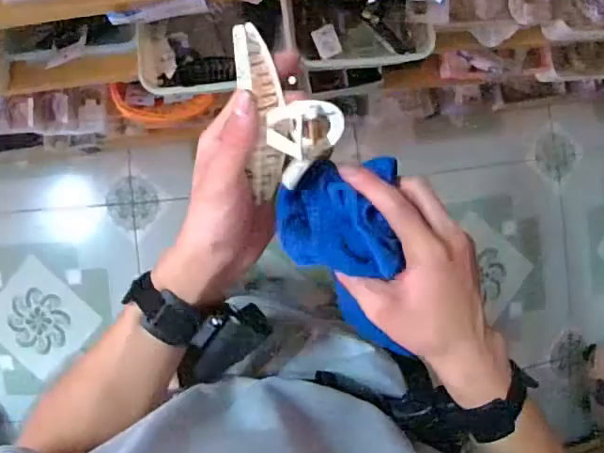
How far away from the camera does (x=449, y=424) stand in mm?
411

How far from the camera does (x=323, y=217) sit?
0.372m

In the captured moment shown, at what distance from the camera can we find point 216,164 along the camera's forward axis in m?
0.362

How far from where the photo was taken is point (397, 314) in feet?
1.257

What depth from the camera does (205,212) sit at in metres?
0.376

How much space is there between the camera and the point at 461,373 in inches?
15.10

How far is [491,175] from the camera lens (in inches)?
60.17
